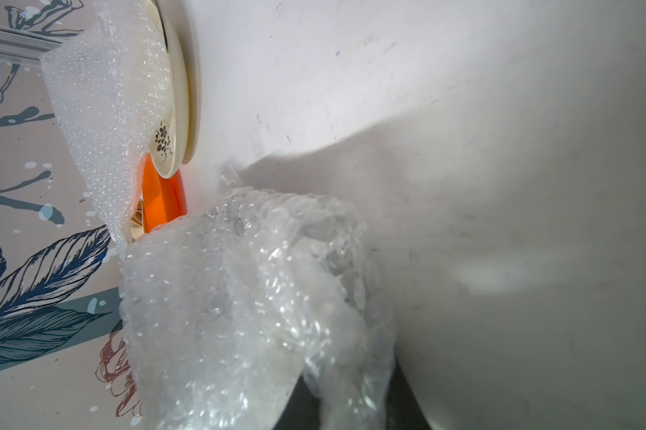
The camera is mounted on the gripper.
Relative to the gripper, the orange plate at column 163, row 193 is on the left.
The end effector reaches the bubble wrap at column 119, row 73 with its fingertips after moving 9.2 in to the left, 3.5 in up and 8.3 in forward.
Along the tool axis, the orange plate at column 163, row 193 sits beyond the tool tip by 7.5 in.
